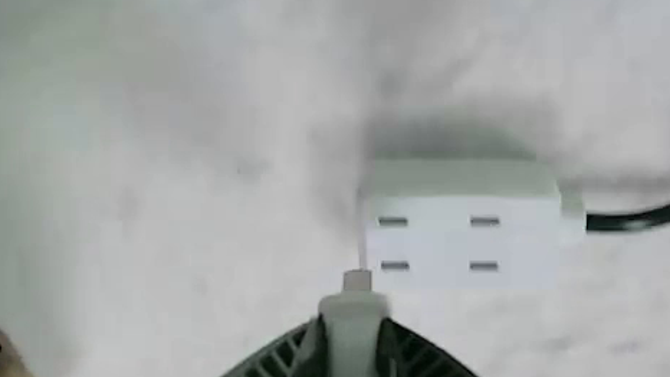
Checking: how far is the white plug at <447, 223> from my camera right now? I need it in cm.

16.5 cm

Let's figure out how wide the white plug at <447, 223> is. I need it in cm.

3.4 cm

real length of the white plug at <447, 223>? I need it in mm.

60 mm

